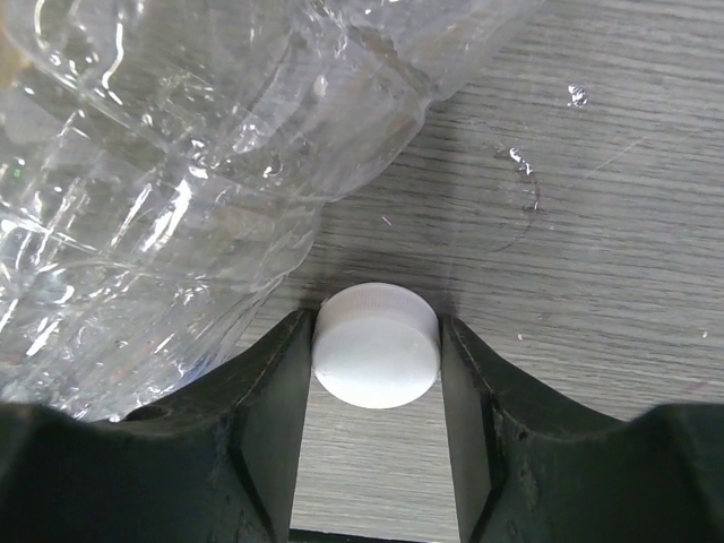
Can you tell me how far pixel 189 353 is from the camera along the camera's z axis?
0.164m

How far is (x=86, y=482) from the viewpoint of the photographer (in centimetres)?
4.5

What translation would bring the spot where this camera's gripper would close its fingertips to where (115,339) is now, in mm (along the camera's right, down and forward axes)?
(-84, 5, 13)

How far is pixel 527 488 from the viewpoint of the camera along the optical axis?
0.194 ft

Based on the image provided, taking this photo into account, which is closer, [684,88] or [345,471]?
[684,88]

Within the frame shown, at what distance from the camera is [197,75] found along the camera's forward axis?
0.117m

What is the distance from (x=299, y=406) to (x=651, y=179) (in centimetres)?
10.8

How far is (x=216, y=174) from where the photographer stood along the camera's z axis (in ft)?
0.425

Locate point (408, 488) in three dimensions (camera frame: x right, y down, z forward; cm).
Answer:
(1.9, 8.8, 19.6)

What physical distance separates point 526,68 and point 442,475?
0.151 m

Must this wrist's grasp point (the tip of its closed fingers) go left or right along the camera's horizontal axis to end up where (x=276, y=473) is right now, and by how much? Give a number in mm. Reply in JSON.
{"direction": "left", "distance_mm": 22}

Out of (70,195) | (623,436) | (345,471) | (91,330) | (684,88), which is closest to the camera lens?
(623,436)

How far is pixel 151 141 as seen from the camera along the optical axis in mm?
126

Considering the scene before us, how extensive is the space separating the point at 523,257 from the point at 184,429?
0.331 feet

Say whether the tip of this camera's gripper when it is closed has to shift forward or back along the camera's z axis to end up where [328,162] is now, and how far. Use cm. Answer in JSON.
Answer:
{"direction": "back", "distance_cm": 2.3}

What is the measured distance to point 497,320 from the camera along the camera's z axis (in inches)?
5.79

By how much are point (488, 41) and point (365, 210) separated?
5.0 cm

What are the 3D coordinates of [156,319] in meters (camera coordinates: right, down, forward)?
(-0.065, 0.015, 0.157)

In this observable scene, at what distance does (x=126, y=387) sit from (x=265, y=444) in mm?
105

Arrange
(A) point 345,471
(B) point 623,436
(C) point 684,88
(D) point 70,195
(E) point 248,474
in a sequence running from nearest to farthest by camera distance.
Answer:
1. (B) point 623,436
2. (E) point 248,474
3. (C) point 684,88
4. (D) point 70,195
5. (A) point 345,471

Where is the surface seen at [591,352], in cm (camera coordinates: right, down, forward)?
(7.3, 2.6, 15.1)

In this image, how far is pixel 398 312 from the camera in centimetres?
13.8

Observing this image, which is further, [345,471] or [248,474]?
[345,471]

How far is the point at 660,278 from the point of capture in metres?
0.135

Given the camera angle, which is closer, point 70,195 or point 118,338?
point 70,195

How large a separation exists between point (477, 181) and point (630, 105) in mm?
39

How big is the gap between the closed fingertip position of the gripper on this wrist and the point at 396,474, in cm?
7.6
